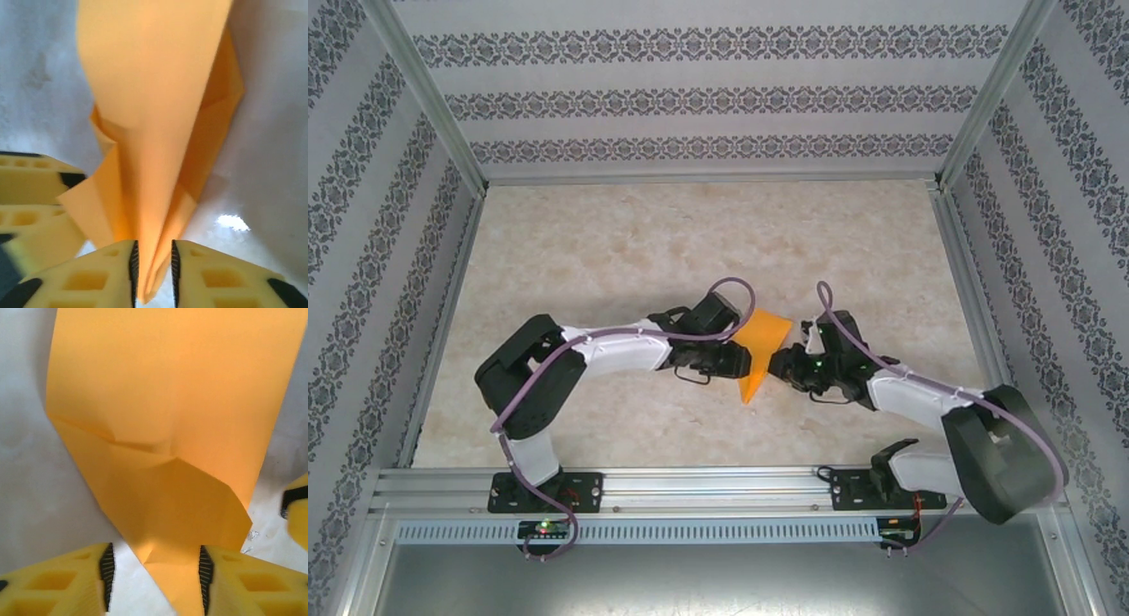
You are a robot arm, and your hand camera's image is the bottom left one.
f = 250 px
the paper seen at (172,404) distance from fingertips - 64 millimeters
